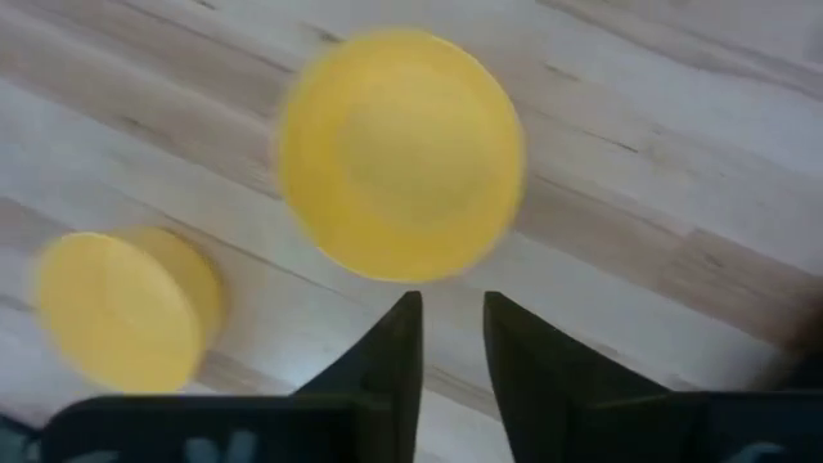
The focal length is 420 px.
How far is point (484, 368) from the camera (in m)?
0.280
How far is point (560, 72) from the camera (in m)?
0.213
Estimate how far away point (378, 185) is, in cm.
24.6
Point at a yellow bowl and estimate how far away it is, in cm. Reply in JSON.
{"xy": [130, 291], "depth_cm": 29.8}
